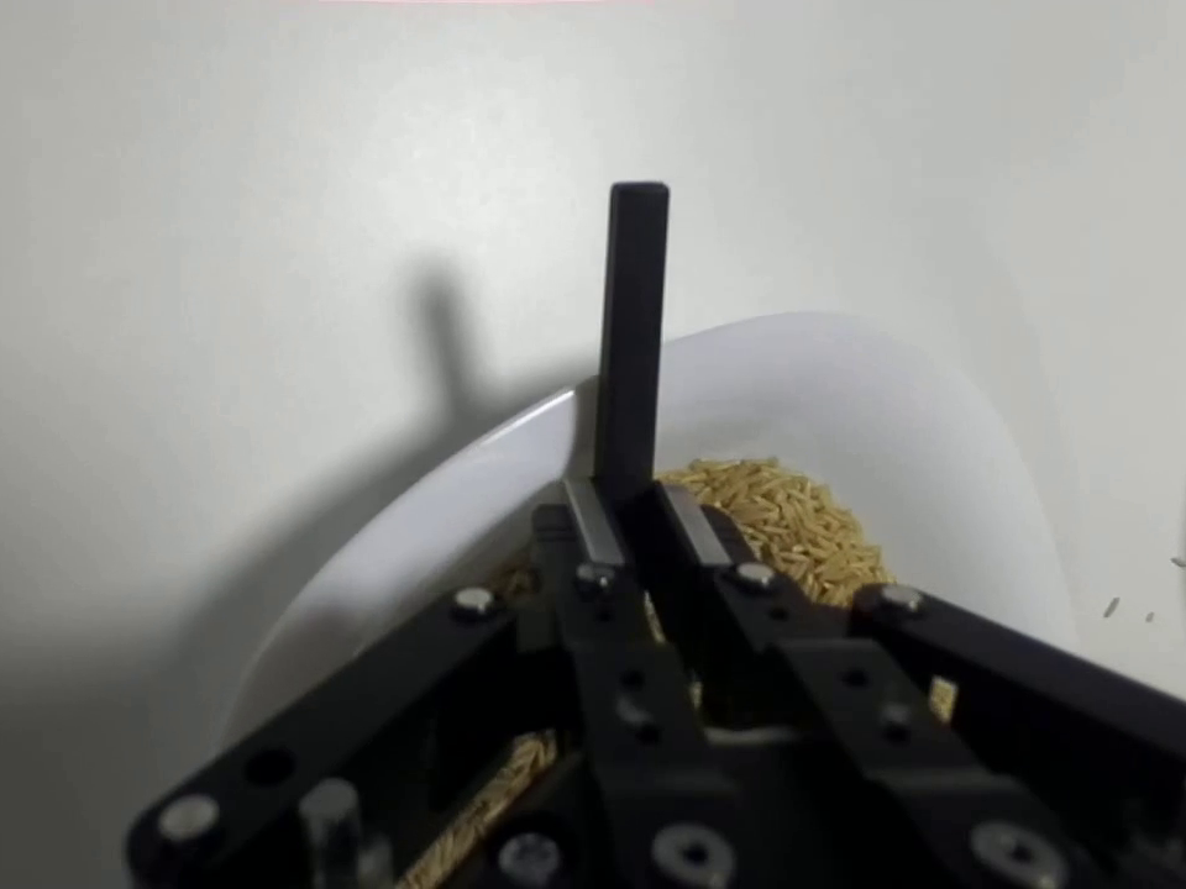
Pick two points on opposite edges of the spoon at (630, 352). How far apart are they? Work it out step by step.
Physical size: about 5.6 cm
Opposite edges: (621, 503), (641, 181)
Size in the image = sqrt((641 - 621)^2 + (503 - 181)^2) = 323 px
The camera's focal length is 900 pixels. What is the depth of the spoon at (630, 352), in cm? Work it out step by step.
Depth = focal length * physical size / size in the image = 900 * 5.6 / 323 = 15.6 cm
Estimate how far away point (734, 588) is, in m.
0.129
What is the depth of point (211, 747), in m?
0.191
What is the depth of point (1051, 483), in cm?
27.6
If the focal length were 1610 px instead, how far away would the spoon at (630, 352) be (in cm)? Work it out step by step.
Depth = focal length * physical size / size in the image = 1610 * 5.6 / 323 = 27.9 cm
